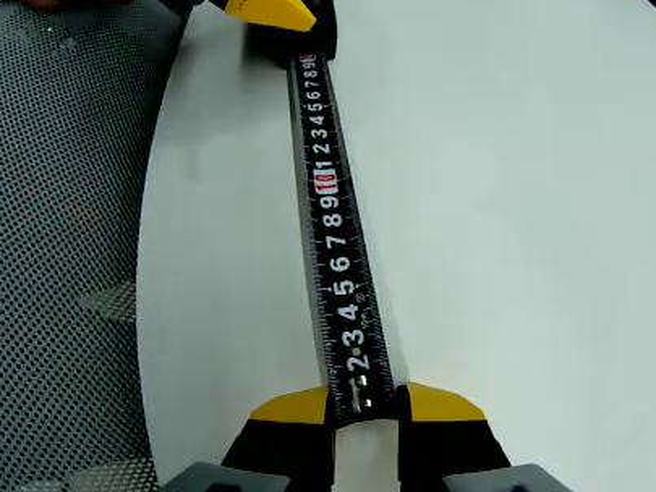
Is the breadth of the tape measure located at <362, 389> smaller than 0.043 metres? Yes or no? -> Yes
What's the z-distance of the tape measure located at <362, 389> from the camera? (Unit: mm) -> 105 millimetres
